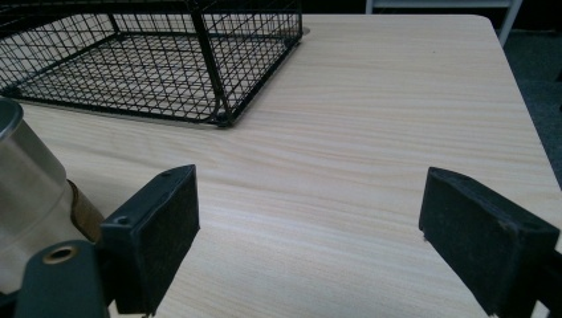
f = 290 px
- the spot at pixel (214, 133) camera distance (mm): 246
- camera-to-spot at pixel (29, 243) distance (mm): 134
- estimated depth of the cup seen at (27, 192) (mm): 126
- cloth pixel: not in this picture
